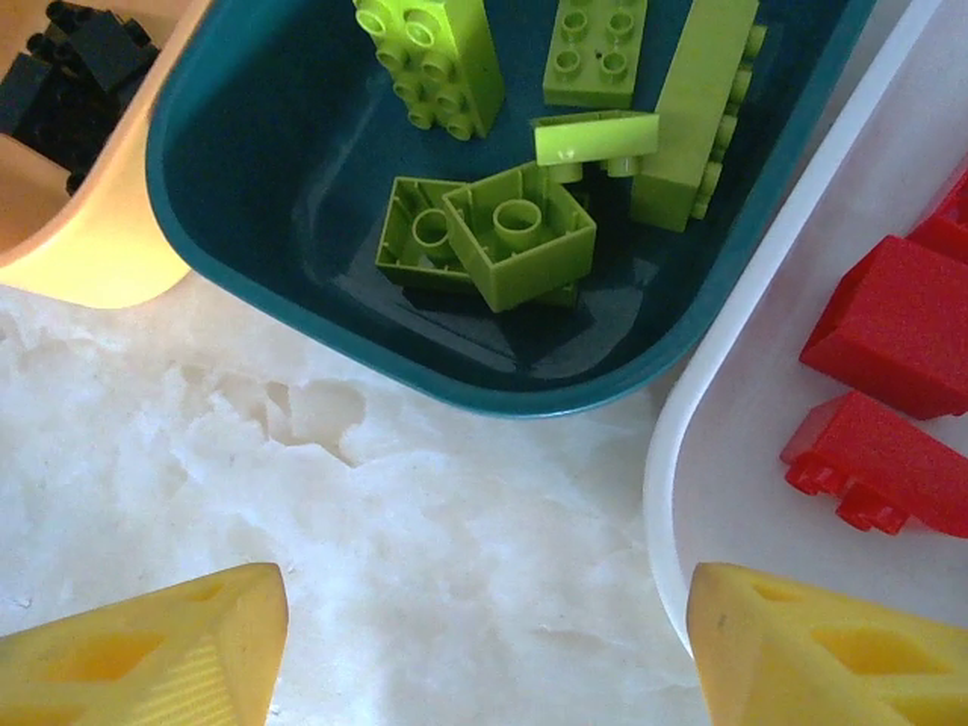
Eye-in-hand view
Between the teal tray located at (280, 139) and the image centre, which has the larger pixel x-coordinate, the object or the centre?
The centre

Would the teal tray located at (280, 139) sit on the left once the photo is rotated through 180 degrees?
No

